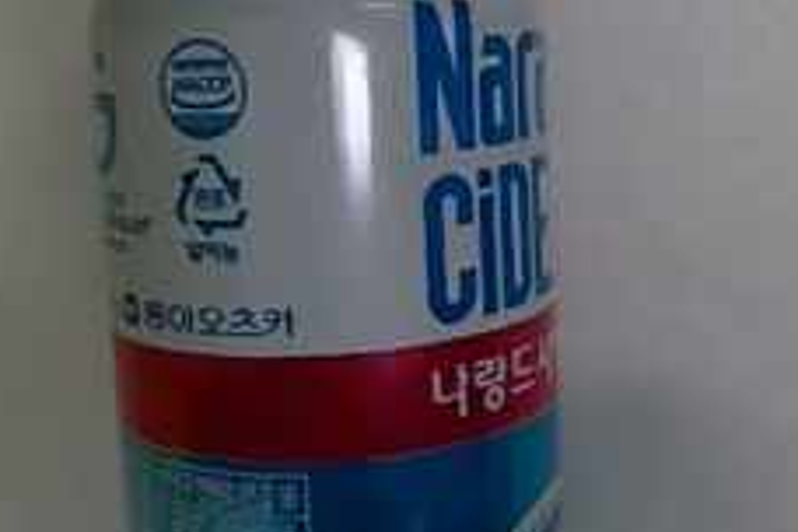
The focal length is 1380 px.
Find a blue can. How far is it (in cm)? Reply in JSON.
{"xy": [344, 516], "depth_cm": 14.1}
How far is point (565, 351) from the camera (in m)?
0.186
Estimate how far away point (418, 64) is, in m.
0.137
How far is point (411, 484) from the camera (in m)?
0.142
